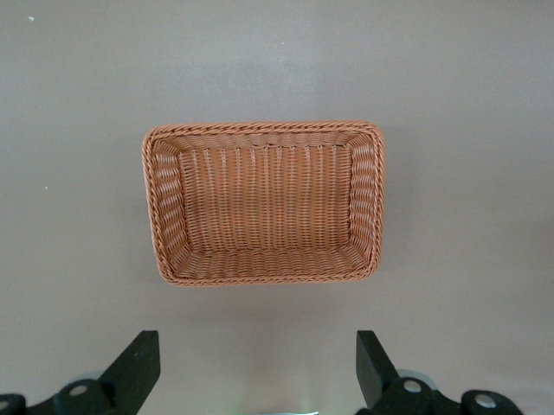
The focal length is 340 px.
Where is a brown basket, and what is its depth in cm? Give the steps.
Pixel: (256, 202)
Edges: (149, 205), (382, 201)
Size in pixels = sqrt((382 - 149)**2 + (205 - 201)**2) = 233 px
Real size ~ 34.1 cm
Distance = focal length * real size / size in pixels = 340 * 34.1 / 233 = 49.8 cm
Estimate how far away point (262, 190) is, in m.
0.542
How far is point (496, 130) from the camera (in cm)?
54.0
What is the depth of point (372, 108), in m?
0.524
